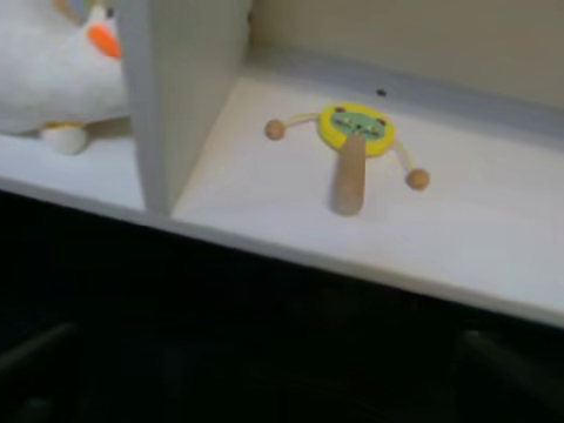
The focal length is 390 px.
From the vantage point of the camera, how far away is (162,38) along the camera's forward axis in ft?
0.451

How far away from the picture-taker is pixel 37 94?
0.603ft

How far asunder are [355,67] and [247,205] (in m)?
0.186

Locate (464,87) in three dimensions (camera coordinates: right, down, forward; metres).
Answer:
(0.153, -0.104, 0.327)

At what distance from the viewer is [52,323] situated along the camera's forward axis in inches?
9.21

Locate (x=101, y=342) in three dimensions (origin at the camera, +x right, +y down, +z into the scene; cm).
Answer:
(-11.1, 8.1, 23.1)

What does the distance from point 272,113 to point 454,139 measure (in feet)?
0.437

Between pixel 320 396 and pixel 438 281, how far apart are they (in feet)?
0.332

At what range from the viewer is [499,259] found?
0.213 meters

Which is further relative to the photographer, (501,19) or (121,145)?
(501,19)

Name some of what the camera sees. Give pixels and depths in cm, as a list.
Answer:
- rattle drum (351, 148): 23.8 cm

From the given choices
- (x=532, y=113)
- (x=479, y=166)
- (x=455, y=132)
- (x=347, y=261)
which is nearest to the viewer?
(x=347, y=261)

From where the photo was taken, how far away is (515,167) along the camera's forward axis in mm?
271

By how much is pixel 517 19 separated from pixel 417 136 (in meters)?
0.113

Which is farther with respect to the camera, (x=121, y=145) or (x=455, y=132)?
(x=455, y=132)

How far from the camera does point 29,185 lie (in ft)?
0.649

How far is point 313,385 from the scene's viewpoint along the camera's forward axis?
0.235 m

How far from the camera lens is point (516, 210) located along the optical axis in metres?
0.242
